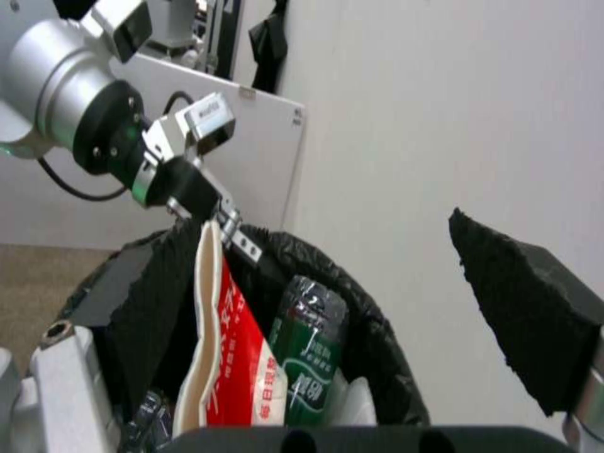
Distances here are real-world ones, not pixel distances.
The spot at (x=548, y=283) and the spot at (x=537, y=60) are 38.1 centimeters apart.
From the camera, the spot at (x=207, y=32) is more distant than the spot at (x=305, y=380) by 191.2 centimeters.
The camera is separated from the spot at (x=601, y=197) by 29.7 centimeters.
